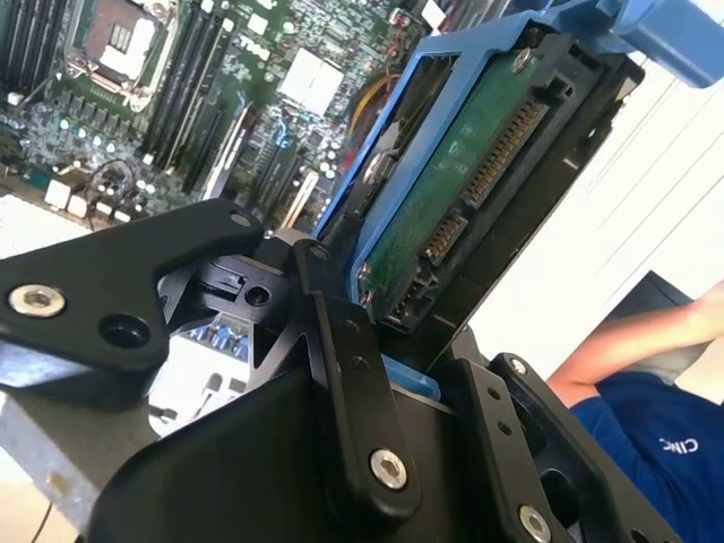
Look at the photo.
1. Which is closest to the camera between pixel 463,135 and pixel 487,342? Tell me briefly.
Looks like pixel 463,135.
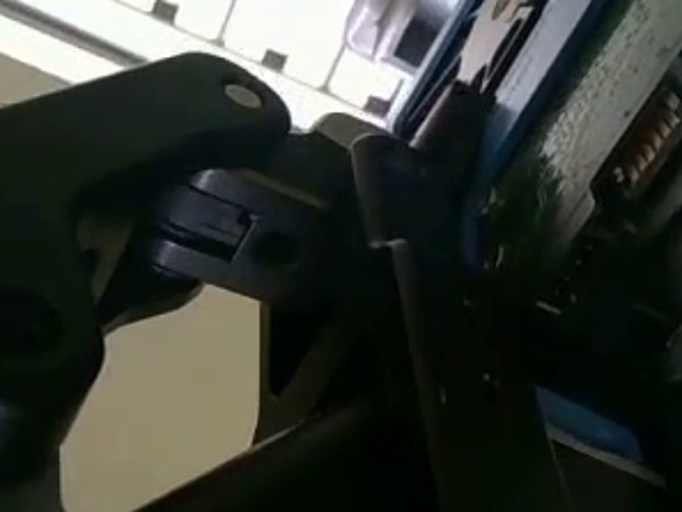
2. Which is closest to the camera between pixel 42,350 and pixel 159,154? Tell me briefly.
Looks like pixel 42,350.
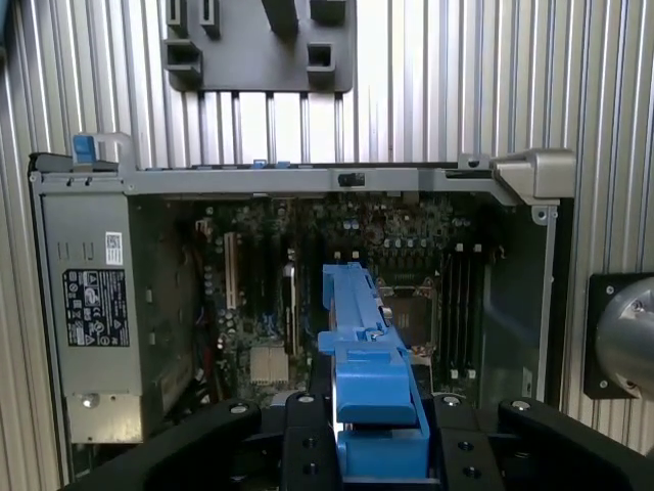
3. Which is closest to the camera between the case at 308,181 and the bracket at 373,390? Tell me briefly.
Looks like the bracket.
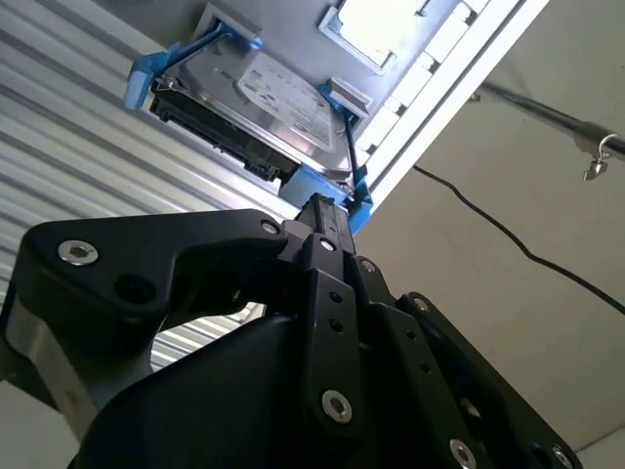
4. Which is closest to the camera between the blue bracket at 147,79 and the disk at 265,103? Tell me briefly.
Looks like the blue bracket.
